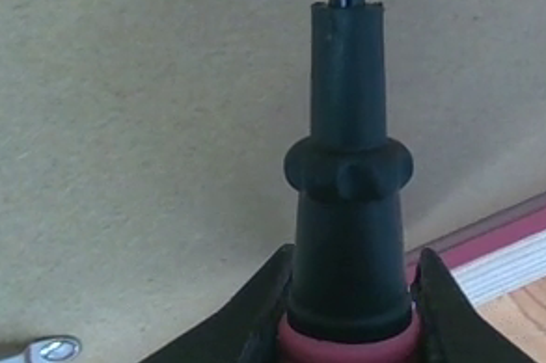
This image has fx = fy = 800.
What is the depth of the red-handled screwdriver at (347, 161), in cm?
10.2
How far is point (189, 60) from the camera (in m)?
0.124
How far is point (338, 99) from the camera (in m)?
0.100
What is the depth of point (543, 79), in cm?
15.1
